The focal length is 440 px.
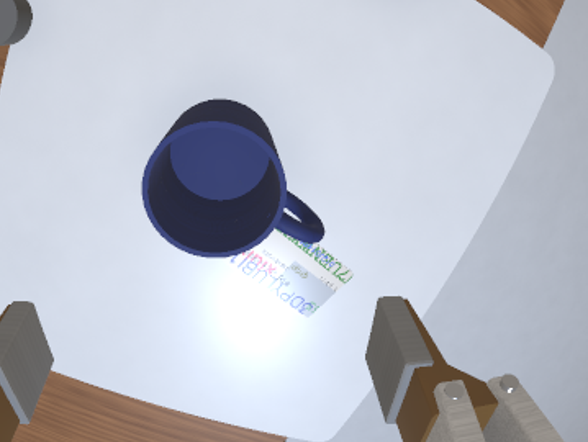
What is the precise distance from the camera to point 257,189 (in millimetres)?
276

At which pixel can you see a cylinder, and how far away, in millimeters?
(0,18), 201 millimeters

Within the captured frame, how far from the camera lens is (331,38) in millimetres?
256

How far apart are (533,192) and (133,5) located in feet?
3.861

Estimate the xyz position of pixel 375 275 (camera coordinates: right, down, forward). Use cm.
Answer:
(6.3, 4.2, 32.9)

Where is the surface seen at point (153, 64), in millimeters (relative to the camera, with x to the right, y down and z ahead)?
(-85, -98, 248)

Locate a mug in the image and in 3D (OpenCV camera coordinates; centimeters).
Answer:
(221, 184), at (-4.7, -2.4, 28.1)

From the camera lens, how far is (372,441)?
57.36 inches

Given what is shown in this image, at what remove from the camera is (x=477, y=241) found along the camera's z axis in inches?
45.43

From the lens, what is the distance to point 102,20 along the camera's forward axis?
0.761 feet

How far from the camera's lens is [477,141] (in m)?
0.294

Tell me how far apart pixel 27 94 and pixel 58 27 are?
50 millimetres

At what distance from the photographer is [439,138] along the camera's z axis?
0.953 ft

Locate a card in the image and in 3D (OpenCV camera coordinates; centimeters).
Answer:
(292, 272), at (-0.1, 3.8, 31.8)

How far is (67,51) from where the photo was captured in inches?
9.29

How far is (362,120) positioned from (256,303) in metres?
0.156
